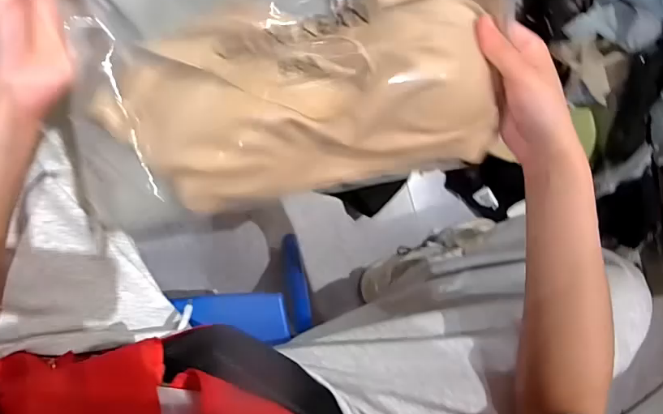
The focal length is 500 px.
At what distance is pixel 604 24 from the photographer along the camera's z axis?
604mm

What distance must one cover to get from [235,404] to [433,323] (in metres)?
0.221

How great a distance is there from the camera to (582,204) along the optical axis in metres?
0.326

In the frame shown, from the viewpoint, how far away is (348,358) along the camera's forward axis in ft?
1.464

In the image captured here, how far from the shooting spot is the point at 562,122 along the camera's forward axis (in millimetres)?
315

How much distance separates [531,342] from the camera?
1.150 feet

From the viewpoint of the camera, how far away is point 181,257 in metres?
0.763

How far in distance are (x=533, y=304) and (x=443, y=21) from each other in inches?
8.45

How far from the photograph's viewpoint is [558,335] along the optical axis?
0.331m

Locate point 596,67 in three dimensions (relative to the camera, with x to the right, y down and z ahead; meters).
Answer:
(0.391, -0.181, 0.630)

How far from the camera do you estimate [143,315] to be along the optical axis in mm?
430

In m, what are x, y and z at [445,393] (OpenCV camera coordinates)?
(0.100, 0.157, 0.394)

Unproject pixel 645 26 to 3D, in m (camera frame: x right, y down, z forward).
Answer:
(0.488, -0.242, 0.611)

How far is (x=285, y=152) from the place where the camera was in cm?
31.9
